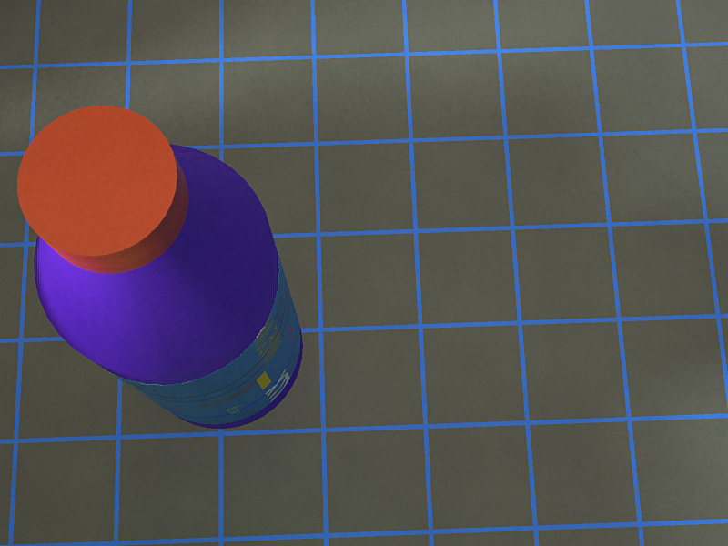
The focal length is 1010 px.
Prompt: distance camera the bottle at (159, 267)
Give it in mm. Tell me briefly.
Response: 207 millimetres.

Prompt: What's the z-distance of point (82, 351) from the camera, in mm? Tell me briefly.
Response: 233 millimetres from the camera.

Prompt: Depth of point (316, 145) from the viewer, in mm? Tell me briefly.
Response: It's 376 millimetres away.

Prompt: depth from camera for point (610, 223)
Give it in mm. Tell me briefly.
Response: Looks like 369 millimetres.

